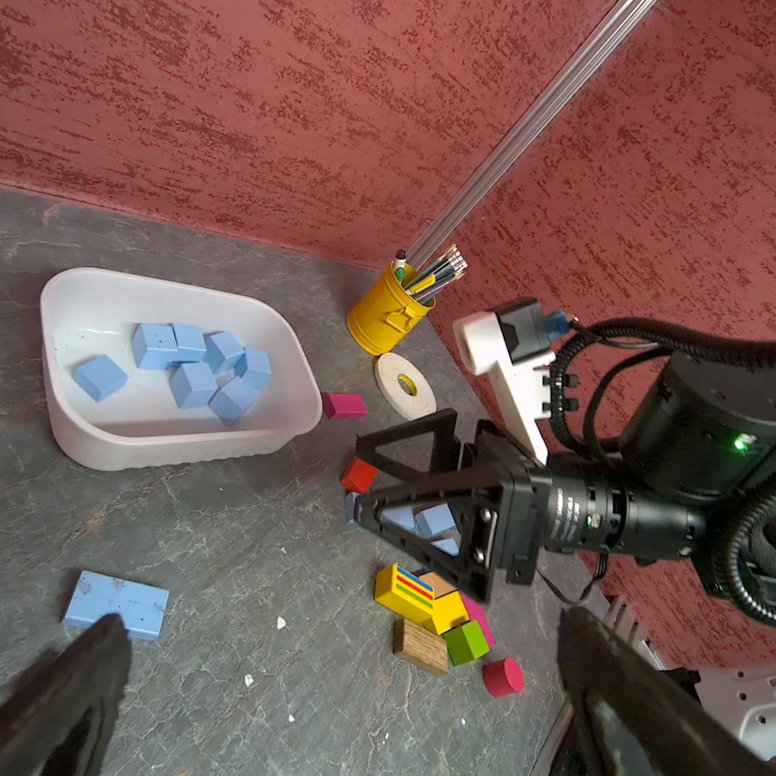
Sweeping right in the camera image, does the gripper travel away from or toward the blue cube located at (191, 383)?
away from
Which side of the image centre has room free of the white tray located at (114, 445), right or left?
right
Which sideways error, right or left from the camera's view, does the gripper have when the blue block located at (101, 593) is the reference?
right
In top-left-origin pixel coordinates, is the y of the blue block located at (101, 593) minus the y of the blue cube located at (191, 383) positive or negative?
positive
If the frame stays fixed, which way must the picture move to put the blue block located at (101, 593) in the centre, right or left?
right
